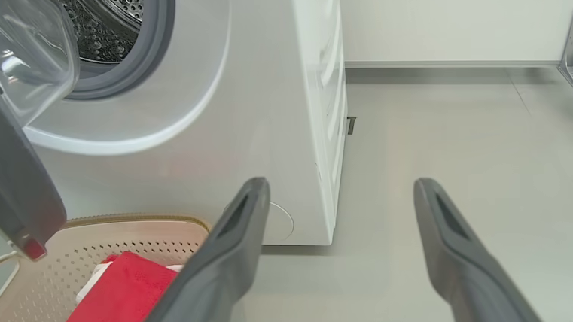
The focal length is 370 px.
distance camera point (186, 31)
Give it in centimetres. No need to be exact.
roughly 40 cm
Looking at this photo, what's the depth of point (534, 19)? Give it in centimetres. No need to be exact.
roughly 80 cm
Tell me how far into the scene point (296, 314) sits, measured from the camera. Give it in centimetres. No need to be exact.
roughly 52 cm
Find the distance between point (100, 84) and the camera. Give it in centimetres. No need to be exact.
roughly 46 cm
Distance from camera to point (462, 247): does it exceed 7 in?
no
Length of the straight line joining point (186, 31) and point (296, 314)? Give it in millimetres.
roughly 387 mm
